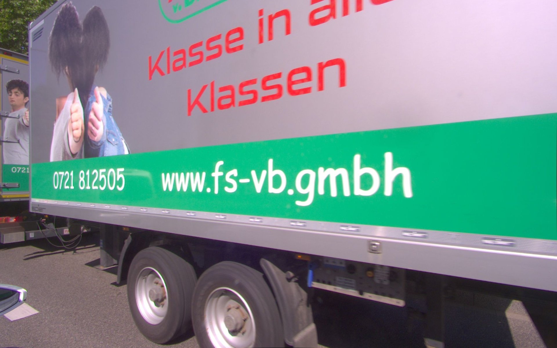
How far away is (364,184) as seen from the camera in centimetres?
142

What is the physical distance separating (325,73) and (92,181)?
238 inches

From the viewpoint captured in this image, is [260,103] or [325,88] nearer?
[325,88]

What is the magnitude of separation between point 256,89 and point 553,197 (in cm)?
144

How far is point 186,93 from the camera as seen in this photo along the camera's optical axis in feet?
7.33

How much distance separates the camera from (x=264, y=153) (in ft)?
6.23

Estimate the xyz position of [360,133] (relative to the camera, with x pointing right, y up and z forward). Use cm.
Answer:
(40, 21, 139)

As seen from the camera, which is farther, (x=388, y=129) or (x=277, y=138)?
(x=277, y=138)

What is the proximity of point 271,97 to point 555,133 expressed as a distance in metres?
1.26

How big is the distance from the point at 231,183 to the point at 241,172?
107mm

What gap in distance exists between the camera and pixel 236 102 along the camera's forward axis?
197 centimetres

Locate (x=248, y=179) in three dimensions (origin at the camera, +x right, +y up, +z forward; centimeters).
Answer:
(-20, 0, 189)

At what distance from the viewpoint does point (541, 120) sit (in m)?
1.04

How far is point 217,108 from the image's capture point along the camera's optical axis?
2.05m

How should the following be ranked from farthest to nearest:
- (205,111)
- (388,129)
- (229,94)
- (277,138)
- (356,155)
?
(205,111)
(229,94)
(277,138)
(388,129)
(356,155)

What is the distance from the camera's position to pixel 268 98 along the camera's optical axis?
1.87 metres

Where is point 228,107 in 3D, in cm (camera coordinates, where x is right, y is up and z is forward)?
(-35, 49, 200)

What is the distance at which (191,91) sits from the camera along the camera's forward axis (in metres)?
2.25

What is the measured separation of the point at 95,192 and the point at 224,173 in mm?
5155

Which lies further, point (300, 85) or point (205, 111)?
point (205, 111)

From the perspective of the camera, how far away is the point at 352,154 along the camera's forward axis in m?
1.41

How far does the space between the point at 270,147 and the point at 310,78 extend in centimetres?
43

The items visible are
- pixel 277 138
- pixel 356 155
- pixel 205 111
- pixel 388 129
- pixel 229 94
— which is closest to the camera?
pixel 356 155
